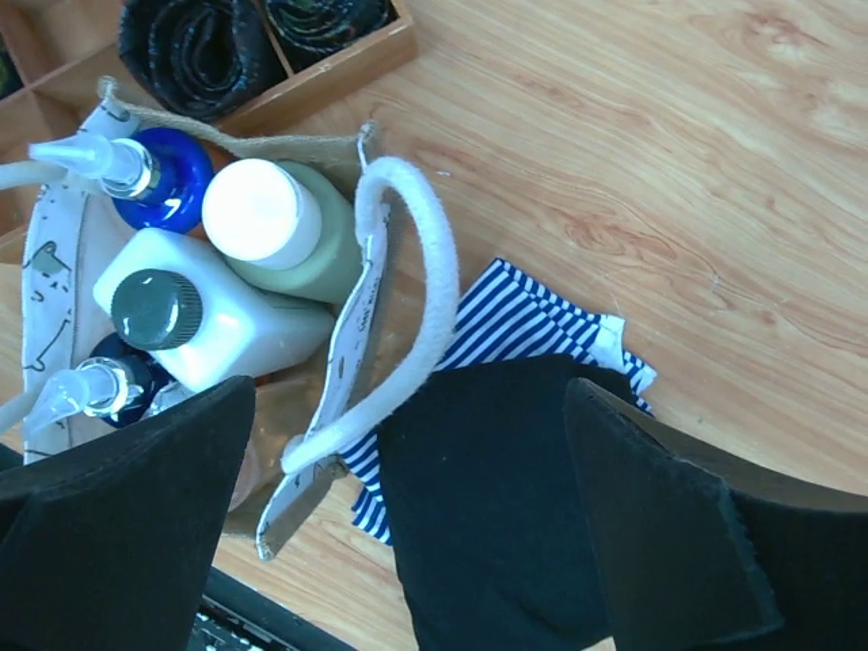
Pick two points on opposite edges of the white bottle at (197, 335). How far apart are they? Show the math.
True span ≈ 5.5 cm
Opposite edges: (175, 378), (231, 272)
Apparent span = √((231 − 175)² + (378 − 272)²) = 120 px
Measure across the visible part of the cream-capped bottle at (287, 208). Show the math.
True span ≈ 6.5 cm
Opposite edges: (271, 291), (296, 163)
Apparent span = √((296 − 271)² + (291 − 163)²) = 130 px
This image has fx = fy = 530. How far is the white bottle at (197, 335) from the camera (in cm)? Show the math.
Depth = focal length × true span ÷ apparent span = 530 × 5.5 ÷ 120 = 24.3 cm
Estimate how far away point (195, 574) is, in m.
0.115
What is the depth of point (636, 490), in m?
0.099
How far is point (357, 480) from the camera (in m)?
0.402
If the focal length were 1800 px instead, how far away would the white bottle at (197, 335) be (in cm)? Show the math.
Depth = focal length × true span ÷ apparent span = 1800 × 5.5 ÷ 120 = 82.5 cm
